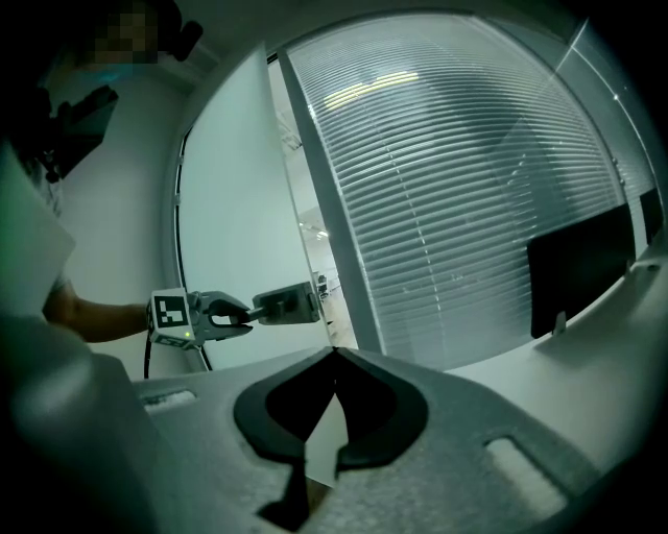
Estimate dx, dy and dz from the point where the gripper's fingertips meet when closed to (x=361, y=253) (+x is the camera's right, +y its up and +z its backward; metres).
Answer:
(0.068, 0.082, -0.256)

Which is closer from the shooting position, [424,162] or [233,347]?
[424,162]

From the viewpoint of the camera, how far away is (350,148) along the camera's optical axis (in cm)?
35.7

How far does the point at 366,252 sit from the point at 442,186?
0.24 metres

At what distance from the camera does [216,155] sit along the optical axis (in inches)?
20.93

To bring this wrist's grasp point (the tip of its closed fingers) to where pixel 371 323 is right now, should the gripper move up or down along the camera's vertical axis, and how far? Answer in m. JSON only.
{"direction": "down", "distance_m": 0.084}

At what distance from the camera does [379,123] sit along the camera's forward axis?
329mm

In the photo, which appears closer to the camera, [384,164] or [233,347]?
[384,164]

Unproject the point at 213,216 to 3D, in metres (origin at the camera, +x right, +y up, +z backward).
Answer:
(-0.521, 0.213, -0.553)

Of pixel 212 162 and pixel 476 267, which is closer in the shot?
pixel 476 267

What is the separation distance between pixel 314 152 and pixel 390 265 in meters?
0.36

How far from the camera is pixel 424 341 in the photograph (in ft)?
1.07

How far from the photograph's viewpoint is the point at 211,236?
56.0 cm

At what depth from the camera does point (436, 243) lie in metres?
0.31

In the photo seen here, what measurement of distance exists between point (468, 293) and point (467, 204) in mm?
204

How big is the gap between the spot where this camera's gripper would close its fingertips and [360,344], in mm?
303

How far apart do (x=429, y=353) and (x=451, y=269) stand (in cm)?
20.7

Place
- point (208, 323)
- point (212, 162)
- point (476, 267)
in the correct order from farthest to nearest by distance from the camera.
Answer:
point (212, 162) → point (476, 267) → point (208, 323)

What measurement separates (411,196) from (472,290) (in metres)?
0.26

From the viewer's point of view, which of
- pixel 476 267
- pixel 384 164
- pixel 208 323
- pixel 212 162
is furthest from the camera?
pixel 212 162

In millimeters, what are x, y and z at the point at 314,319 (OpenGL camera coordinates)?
(-37, -93, -263)

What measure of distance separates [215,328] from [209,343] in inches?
26.29

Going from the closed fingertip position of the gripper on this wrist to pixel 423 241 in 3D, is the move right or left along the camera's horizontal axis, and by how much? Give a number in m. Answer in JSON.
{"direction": "right", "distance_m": 0.202}

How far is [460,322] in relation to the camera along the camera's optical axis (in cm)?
29.8

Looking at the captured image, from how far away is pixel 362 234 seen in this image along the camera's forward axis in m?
0.36

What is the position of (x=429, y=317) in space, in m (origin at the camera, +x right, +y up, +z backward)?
(0.216, -0.119, -0.321)

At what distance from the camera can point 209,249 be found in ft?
1.86
